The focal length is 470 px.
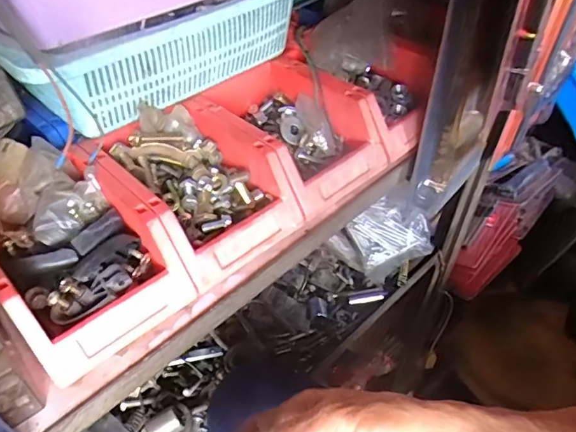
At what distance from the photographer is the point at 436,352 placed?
3.456 feet

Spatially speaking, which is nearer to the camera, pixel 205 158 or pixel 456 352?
pixel 205 158

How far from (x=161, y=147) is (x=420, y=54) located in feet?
0.903

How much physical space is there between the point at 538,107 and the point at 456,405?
0.446 meters

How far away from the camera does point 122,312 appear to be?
0.292 m

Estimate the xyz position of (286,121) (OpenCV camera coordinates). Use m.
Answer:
(-0.002, -0.087, 0.443)

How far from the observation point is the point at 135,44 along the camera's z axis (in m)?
0.340

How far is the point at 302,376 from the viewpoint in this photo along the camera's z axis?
1.919ft

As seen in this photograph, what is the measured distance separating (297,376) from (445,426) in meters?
0.321

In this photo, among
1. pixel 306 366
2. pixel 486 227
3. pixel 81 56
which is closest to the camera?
pixel 81 56

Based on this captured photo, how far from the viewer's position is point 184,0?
1.185 ft

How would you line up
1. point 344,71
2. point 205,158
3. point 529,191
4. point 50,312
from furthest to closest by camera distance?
point 529,191, point 344,71, point 205,158, point 50,312

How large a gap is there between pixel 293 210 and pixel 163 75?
15.1 centimetres

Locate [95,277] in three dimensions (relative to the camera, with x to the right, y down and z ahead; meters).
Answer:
(-0.129, 0.041, 0.303)

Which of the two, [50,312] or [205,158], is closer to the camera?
[50,312]

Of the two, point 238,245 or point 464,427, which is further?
point 238,245

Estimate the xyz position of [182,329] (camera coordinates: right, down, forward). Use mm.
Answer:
(-75, 80, 324)

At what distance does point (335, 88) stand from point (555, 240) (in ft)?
2.755

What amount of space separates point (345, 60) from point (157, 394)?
0.431m

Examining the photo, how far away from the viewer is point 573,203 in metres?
1.074

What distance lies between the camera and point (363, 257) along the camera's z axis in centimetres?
71.8

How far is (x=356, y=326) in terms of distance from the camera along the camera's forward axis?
651mm

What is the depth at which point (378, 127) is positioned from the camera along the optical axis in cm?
42.9
